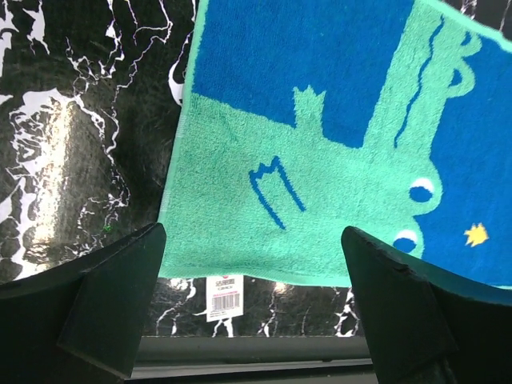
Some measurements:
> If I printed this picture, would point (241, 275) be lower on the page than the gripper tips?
yes
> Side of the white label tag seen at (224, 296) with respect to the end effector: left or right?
left
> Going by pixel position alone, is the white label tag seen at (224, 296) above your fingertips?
no
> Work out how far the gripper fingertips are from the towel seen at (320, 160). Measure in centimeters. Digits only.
12.3
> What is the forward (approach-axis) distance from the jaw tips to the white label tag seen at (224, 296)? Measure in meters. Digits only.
0.017
